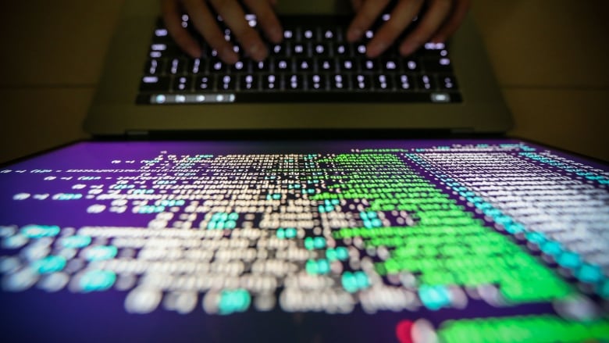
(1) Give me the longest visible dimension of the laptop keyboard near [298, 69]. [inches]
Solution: 10.7 inches
